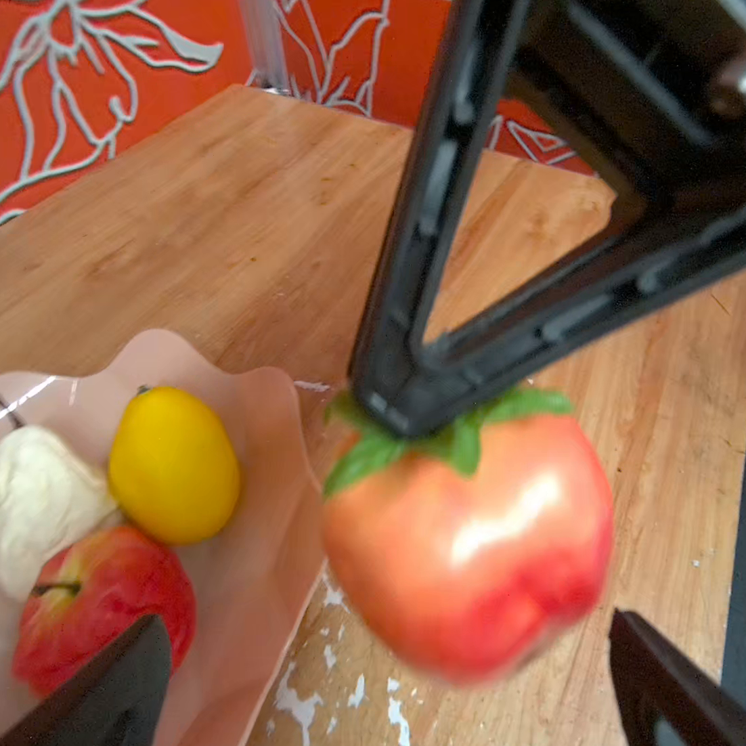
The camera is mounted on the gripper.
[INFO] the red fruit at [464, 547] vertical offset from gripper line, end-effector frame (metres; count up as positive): 0.029
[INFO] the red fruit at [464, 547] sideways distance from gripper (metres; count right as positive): 0.014
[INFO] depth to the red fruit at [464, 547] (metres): 0.076
